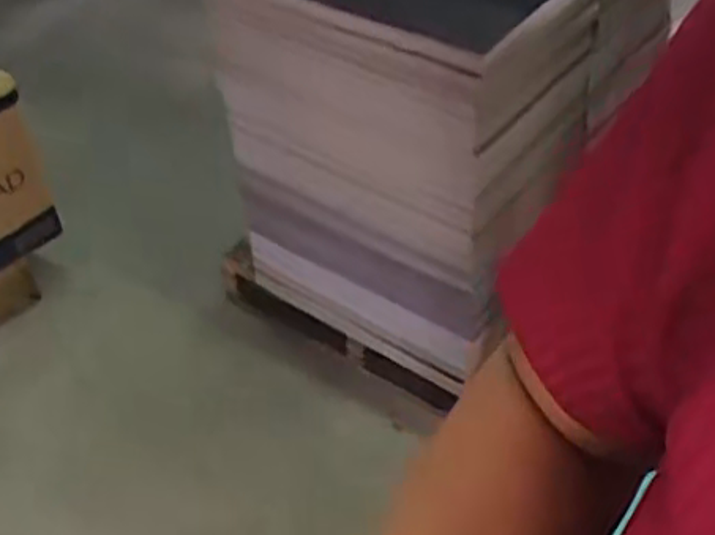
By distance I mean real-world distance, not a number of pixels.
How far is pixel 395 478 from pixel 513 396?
4.554ft

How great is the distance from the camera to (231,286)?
1796 mm

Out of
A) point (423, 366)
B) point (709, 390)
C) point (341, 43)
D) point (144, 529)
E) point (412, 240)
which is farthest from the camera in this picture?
point (144, 529)

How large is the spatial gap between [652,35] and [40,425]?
1.47 m

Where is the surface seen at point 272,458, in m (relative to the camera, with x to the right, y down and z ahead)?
(-0.171, 0.387, 1.811)

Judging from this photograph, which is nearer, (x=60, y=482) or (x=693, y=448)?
(x=693, y=448)

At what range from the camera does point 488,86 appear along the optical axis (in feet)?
3.95

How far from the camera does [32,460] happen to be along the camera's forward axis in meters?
1.81

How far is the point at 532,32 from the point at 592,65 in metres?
0.33

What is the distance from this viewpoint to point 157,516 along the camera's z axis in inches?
71.10

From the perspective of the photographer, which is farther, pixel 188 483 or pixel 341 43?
pixel 188 483

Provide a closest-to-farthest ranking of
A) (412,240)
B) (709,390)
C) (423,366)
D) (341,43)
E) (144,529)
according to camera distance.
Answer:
(709,390), (341,43), (412,240), (423,366), (144,529)

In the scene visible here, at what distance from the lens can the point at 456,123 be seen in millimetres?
1293

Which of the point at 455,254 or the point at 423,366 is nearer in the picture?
the point at 455,254

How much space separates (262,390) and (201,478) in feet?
0.73

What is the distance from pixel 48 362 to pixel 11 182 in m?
0.40

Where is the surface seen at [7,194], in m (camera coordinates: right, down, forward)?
(-0.660, -0.138, 1.712)

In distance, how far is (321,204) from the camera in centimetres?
155.3

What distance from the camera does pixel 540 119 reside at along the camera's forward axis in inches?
56.19

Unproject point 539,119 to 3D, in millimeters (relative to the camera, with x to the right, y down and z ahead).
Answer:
(297, -243, 1415)

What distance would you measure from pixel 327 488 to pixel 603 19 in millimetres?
1039

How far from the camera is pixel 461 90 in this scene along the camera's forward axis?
1198 mm

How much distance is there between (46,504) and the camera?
178.1 cm
